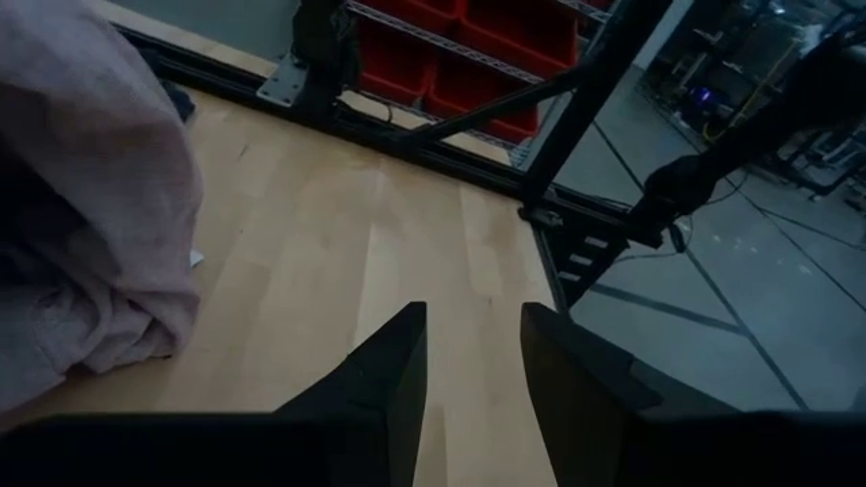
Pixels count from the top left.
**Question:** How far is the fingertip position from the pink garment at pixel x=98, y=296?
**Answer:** About 23.8 centimetres straight-line.

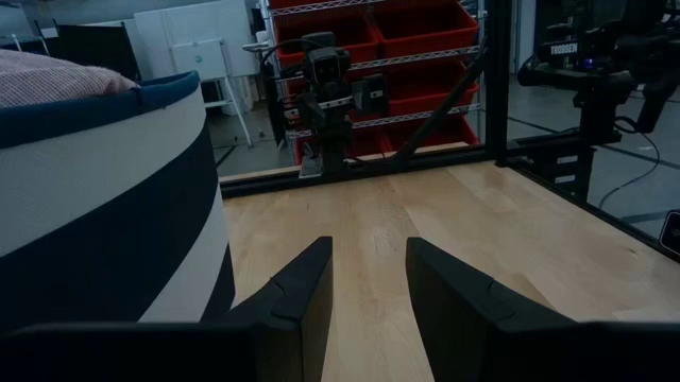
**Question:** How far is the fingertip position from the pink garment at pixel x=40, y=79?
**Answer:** About 12.2 centimetres straight-line.

